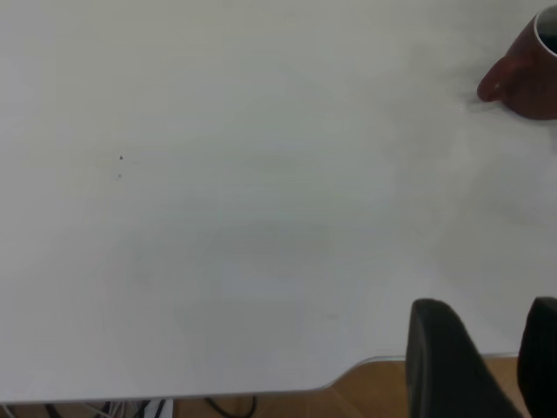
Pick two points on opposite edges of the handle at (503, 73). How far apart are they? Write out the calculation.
Real size ≈ 5.6 cm
Edge pixels: (481, 99), (519, 57)
Size in pixels = √((519 − 481)² + (99 − 57)²) = 57 px
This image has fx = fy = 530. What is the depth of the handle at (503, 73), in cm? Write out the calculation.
Depth = focal length × real size / size in pixels = 530 × 5.6 / 57 = 52.1 cm
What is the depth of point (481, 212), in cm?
53.0
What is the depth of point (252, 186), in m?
0.539
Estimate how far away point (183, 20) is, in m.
0.633
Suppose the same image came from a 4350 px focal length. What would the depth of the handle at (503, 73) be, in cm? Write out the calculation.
Depth = focal length × real size / size in pixels = 4350 × 5.6 / 57 = 427.4 cm
